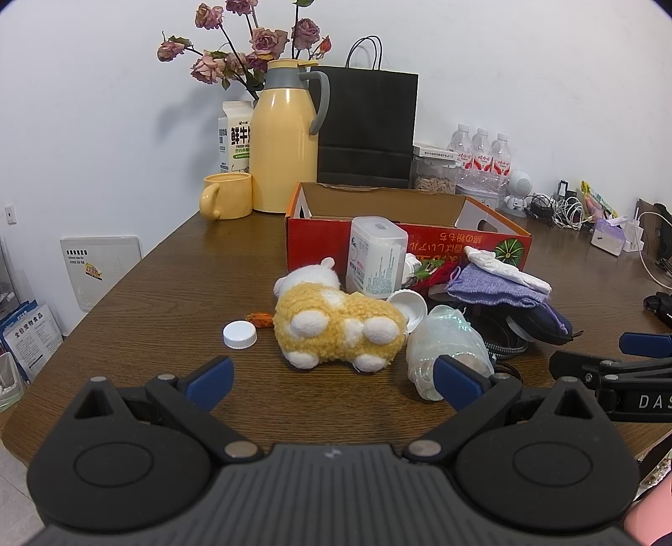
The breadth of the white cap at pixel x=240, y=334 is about 3.0cm.
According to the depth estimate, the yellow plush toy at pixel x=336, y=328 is 22.0cm from the camera.
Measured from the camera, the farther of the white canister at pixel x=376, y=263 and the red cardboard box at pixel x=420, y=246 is the red cardboard box.
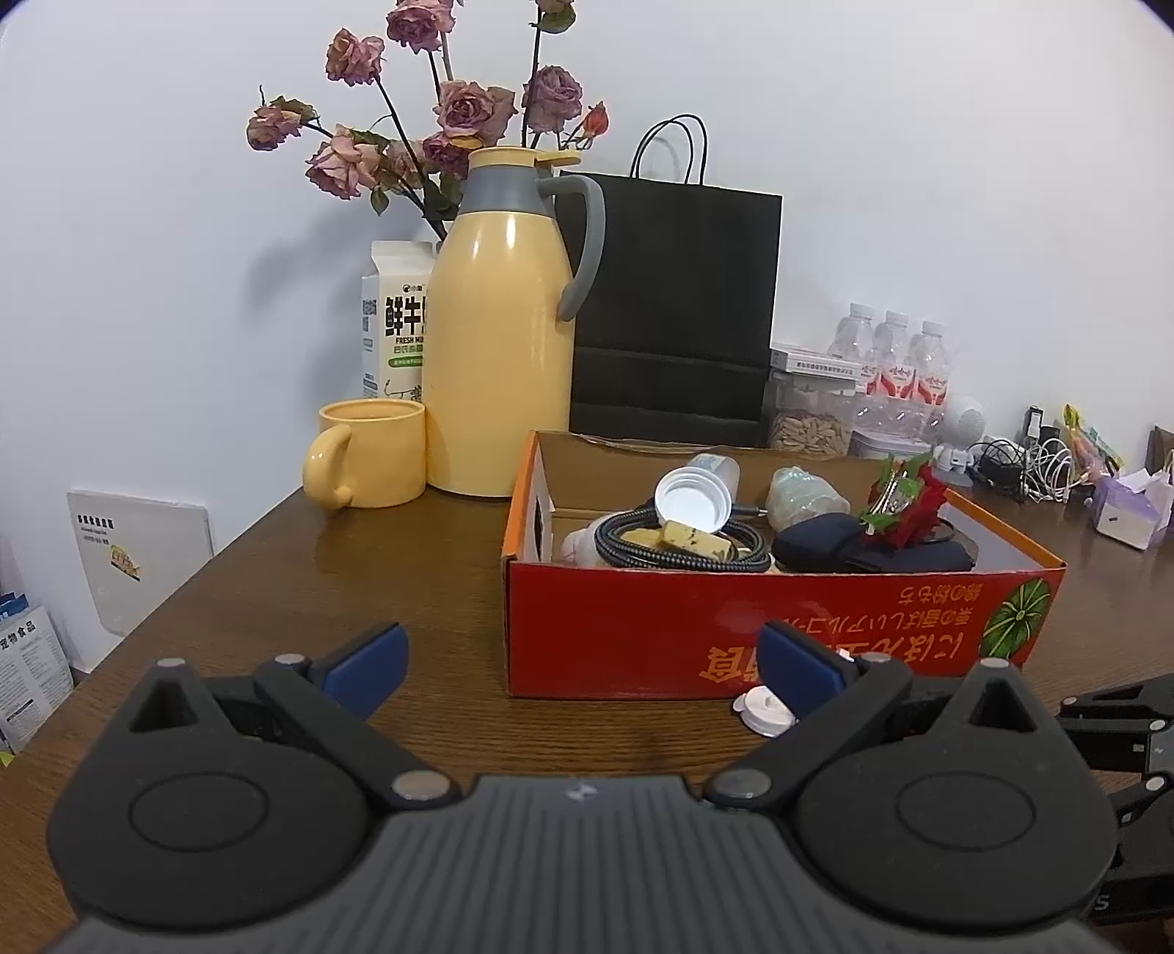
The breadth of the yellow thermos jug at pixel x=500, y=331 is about 13.2cm.
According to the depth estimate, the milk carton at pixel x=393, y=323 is 50.5cm from the camera.
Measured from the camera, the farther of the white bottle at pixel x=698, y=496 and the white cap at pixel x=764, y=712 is the white bottle.
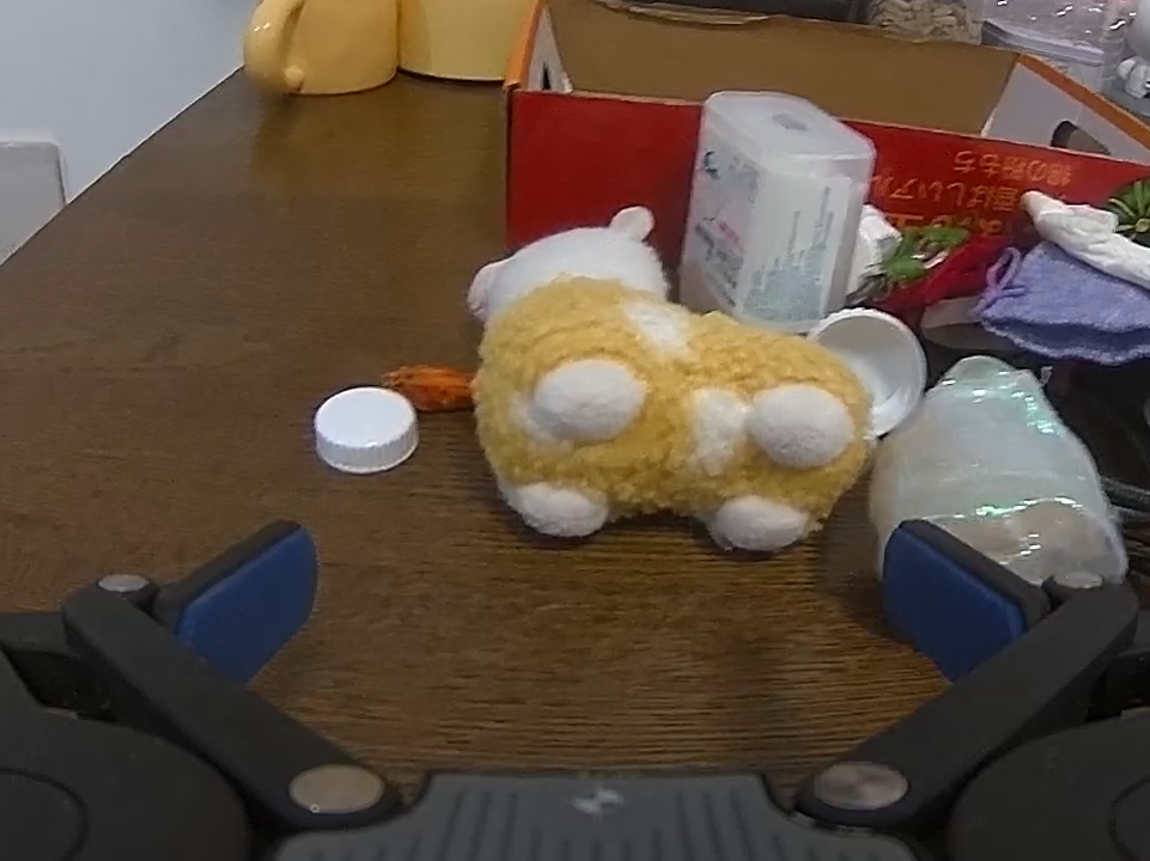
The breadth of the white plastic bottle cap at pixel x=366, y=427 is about 3.0cm.
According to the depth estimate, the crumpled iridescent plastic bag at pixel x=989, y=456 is 18.6cm from the camera.
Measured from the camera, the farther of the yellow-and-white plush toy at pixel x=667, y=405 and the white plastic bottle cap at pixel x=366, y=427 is the white plastic bottle cap.
